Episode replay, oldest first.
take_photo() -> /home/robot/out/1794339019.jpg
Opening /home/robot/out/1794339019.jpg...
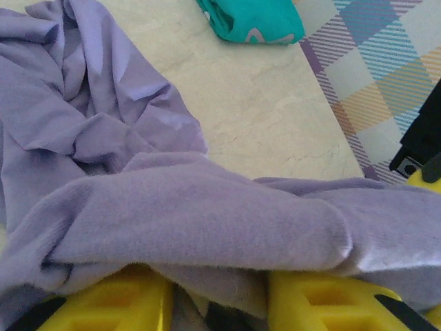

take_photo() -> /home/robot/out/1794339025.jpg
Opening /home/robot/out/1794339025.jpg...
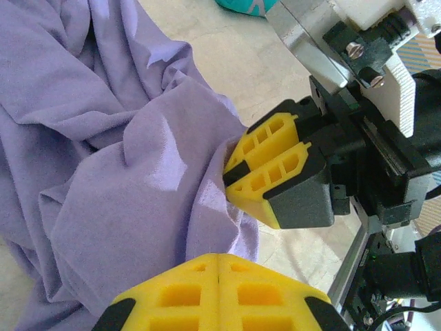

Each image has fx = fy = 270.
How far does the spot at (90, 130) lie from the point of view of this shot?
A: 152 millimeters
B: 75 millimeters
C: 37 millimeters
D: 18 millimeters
A

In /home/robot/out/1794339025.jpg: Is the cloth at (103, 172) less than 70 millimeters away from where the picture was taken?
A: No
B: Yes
A

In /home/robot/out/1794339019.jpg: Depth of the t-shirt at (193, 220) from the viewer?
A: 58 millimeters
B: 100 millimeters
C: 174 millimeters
A

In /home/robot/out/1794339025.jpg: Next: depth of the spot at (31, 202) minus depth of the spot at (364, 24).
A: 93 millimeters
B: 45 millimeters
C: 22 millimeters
B

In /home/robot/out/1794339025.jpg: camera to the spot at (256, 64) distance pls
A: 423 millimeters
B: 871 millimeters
A

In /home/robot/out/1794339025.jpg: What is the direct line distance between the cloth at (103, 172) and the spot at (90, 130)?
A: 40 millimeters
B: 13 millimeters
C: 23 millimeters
A

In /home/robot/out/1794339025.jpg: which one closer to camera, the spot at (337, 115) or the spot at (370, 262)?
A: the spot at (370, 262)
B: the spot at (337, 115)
B

